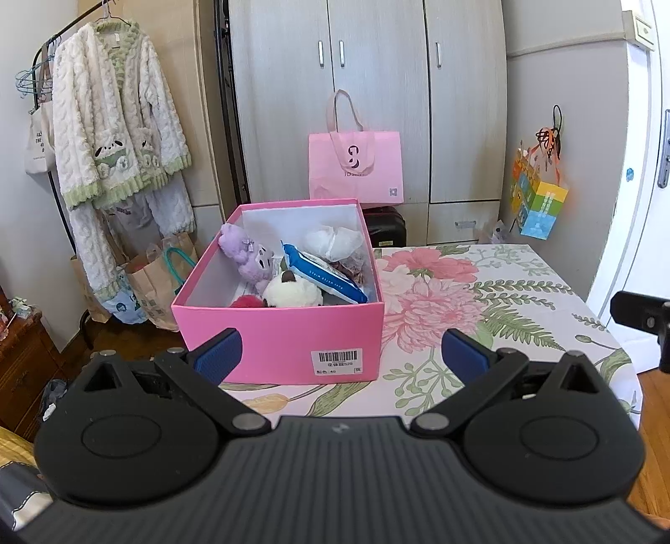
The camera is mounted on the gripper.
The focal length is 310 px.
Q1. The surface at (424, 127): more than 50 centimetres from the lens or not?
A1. Yep.

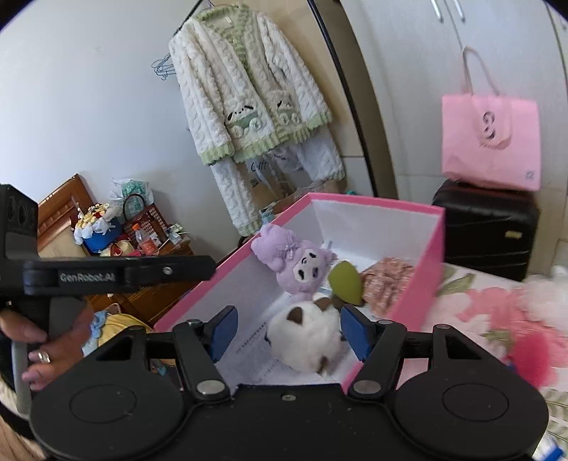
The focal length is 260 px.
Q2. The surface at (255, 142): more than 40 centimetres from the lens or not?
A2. Yep.

